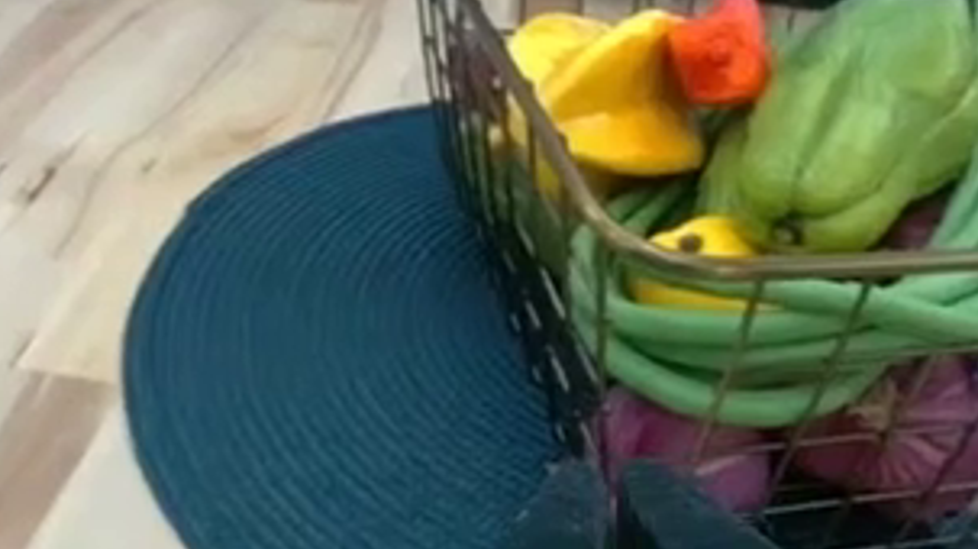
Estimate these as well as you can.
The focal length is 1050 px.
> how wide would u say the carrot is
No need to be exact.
The physical width of the carrot comes out to 1 inch.
